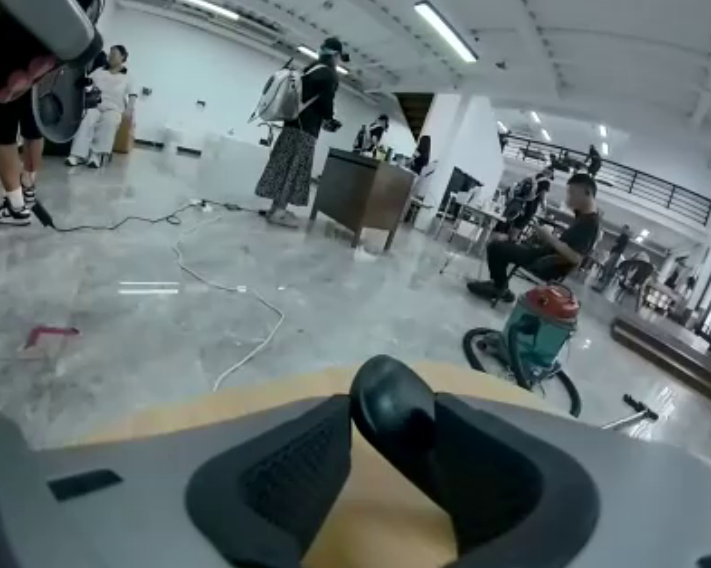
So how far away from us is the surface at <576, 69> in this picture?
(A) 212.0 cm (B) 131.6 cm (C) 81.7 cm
(A)
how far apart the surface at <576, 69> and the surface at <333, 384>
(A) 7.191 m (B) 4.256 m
(B)
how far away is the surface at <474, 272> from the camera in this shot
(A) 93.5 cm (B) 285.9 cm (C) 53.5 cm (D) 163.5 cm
(B)
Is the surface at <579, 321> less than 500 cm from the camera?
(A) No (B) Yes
(B)
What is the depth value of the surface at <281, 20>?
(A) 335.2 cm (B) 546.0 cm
(A)
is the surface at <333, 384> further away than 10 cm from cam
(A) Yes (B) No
(A)
